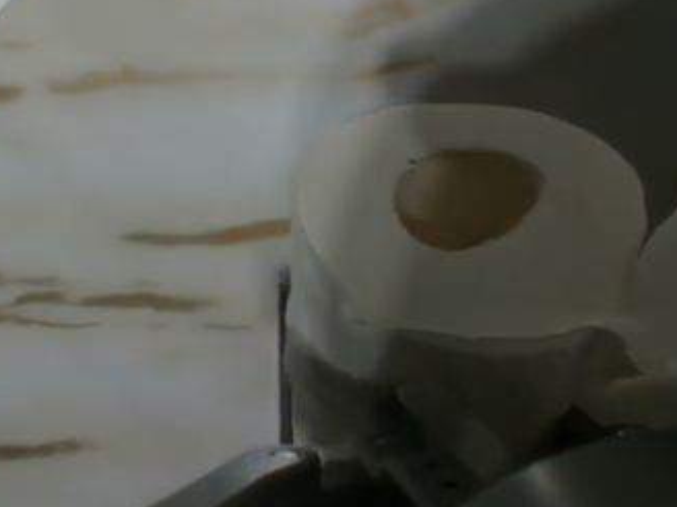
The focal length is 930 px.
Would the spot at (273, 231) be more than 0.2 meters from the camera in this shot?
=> yes
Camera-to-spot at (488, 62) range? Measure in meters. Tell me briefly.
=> Approximately 0.320 meters.
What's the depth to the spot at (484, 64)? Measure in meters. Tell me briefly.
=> 0.320 meters from the camera.
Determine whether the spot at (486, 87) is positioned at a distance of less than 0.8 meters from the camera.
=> yes
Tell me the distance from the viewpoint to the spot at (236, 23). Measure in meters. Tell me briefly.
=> Approximately 0.315 meters.
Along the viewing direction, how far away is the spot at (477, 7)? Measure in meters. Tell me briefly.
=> I'd say 0.315 meters.
